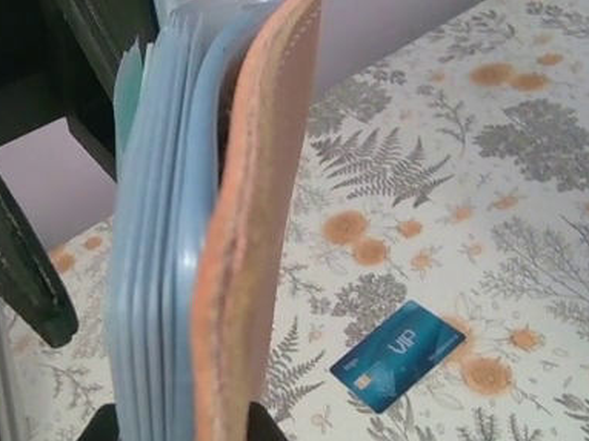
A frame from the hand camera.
Estimate the camera's range to point [406, 186].
(1) 902 mm
(2) 622 mm
(2)
Does point [125, 400] fall at a range of less than 39 mm from the camera?
(1) No
(2) Yes
(1)
Give the depth of point [508, 234] relative to the camera.
(1) 1664 mm
(2) 958 mm
(3) 552 mm
(4) 318 mm
(3)
If you measured from the camera, would point [314, 258] or point [146, 34] be closer?
(1) point [314, 258]
(2) point [146, 34]
(2)
